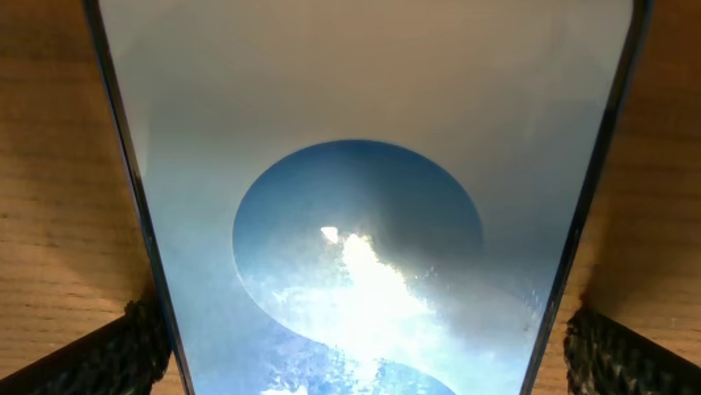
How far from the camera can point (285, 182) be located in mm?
69

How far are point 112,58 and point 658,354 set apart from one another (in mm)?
99

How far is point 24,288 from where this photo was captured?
94 mm

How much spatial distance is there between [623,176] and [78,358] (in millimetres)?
101

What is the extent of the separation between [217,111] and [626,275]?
0.09m

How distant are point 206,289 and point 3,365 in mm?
66

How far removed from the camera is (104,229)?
0.280 feet

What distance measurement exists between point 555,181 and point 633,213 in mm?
25

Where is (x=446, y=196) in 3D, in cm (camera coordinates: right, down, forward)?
(1.6, 0.0, 6.9)

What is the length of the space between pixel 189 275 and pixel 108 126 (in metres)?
0.03

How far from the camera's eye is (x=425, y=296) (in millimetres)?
80

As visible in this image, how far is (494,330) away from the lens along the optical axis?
8.4cm

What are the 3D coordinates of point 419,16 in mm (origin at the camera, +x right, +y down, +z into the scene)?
(9, -24, 56)

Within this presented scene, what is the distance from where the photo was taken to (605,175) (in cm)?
7.5

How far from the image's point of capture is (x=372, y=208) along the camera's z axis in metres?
0.07

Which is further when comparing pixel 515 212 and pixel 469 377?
pixel 469 377

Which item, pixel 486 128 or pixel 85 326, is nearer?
pixel 486 128

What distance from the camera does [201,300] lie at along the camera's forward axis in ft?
0.27

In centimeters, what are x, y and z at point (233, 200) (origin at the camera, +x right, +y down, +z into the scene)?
(-1.9, 0.0, 7.1)

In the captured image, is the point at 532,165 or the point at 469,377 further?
the point at 469,377

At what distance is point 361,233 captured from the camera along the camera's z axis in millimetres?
73
